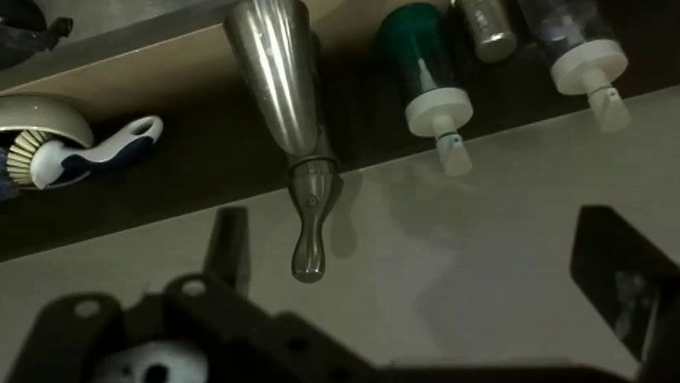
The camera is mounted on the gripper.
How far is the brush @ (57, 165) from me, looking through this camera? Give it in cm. 59.2
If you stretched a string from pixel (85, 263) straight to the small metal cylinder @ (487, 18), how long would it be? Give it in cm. 48.4
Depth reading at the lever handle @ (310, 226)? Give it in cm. 48.2
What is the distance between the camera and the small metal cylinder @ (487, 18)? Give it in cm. 55.3
